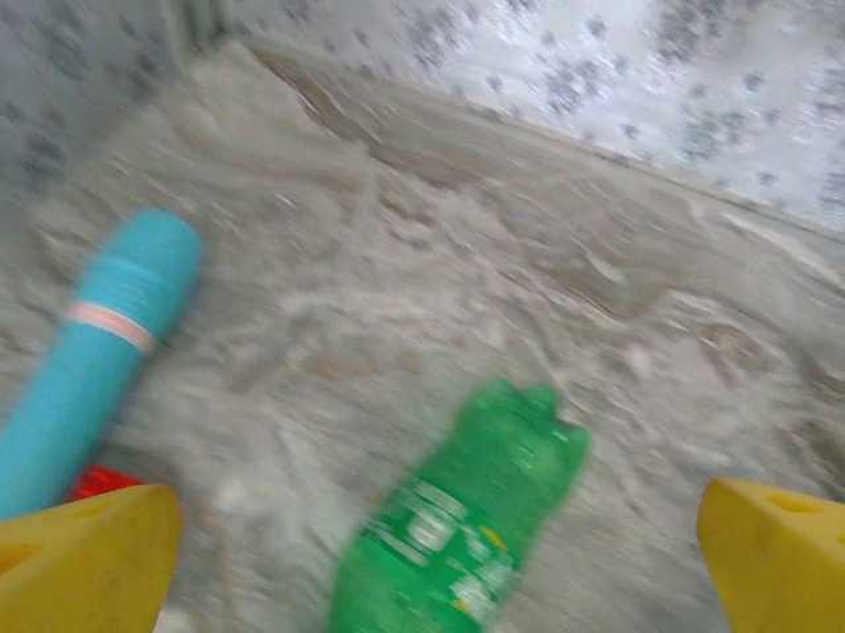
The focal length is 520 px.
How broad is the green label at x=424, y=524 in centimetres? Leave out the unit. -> 2.9
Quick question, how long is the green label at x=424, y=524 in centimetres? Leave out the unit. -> 5.5
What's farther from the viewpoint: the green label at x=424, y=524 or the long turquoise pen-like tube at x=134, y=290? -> long turquoise pen-like tube
